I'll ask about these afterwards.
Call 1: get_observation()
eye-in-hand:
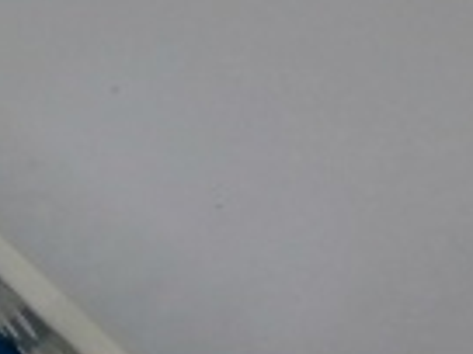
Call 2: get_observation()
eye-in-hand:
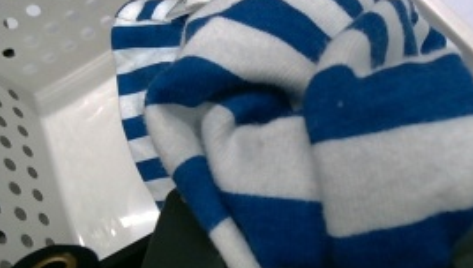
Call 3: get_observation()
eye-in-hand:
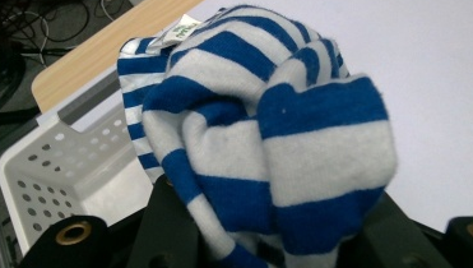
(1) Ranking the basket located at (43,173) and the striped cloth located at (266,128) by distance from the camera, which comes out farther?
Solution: the basket
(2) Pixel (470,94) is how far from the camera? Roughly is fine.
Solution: 27 centimetres
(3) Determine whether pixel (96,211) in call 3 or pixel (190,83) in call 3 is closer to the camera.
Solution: pixel (190,83) in call 3
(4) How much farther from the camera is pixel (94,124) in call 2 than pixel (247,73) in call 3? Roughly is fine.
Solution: 19 centimetres
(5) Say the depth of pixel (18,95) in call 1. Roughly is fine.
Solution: 31 centimetres
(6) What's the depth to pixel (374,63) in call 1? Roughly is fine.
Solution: 28 centimetres
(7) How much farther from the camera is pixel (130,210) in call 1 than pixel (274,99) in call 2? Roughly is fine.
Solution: 19 centimetres
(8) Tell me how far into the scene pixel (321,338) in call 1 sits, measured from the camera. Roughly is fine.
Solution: 21 centimetres
